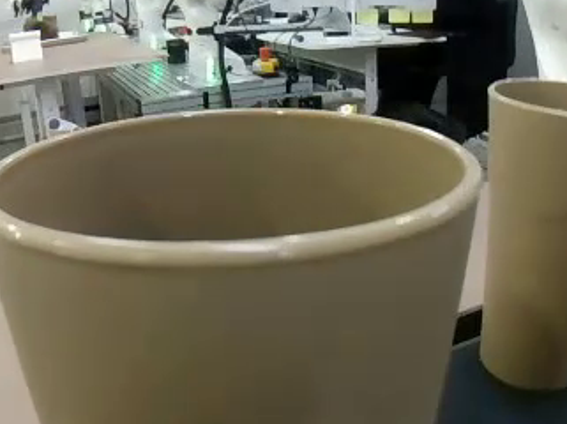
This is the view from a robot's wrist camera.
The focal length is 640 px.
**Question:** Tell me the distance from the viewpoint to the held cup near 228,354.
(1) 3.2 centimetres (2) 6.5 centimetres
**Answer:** (2) 6.5 centimetres

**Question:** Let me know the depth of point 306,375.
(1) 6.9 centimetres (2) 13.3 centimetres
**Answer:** (1) 6.9 centimetres

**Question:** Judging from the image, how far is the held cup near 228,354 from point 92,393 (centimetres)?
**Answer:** 1.9 centimetres.

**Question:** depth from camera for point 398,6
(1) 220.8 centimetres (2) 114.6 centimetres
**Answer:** (1) 220.8 centimetres

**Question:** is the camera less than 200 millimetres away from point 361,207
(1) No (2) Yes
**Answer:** (2) Yes

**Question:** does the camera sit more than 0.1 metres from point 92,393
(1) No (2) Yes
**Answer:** (1) No

